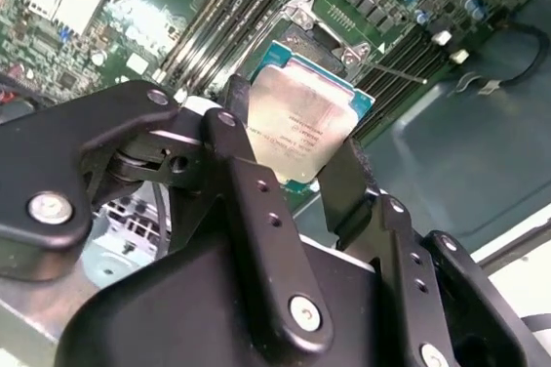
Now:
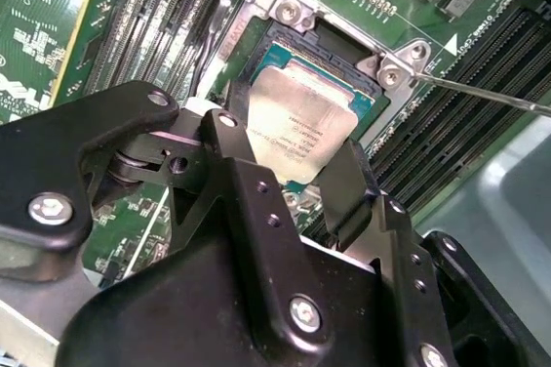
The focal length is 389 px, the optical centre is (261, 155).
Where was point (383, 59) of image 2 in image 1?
[345, 49]
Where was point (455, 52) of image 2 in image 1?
[383, 51]
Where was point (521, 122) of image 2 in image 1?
[418, 92]
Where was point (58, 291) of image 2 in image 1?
on the gripper
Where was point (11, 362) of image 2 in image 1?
hidden
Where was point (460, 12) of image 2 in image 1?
[385, 30]
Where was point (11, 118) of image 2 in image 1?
[132, 56]
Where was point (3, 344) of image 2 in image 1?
on the gripper
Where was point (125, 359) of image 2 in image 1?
on the gripper
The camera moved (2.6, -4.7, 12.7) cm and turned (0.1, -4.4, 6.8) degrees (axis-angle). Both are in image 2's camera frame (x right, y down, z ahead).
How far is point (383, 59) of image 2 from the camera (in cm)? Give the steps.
In image 1: (345, 49)
Lens distortion: small
With the camera's turn undone = (345, 49) rotated by (-0.1, 4.4, -6.8) degrees = (363, 37)
Disparity in y = 37 - 59 = -22 px
Pixels from centre = 37 - 155 = -118 px
Depth = (focal length × move down - pixels from centre × move ahead) / disparity = (389 × (-4.7) - (-118) × 12.7) / (-22) = (-1828.3 - (-1498.6)) / (-22) = -329.7 / (-22) = 15.0 cm
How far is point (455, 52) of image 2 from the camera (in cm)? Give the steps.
In image 1: (383, 51)
Lens distortion: small
With the camera's turn undone = (383, 51) rotated by (-0.1, 4.4, -6.8) degrees = (403, 33)
Disparity in x = 403 - 455 = -52 px
Pixels from centre = 403 - 261 = 142 px
Depth = (focal length × move right - pixels from centre × move ahead) / disparity = (389 × 2.6 - 142 × 12.7) / (-52) = (1011.4 - 1803.4) / (-52) = -792 / (-52) = 15.2 cm
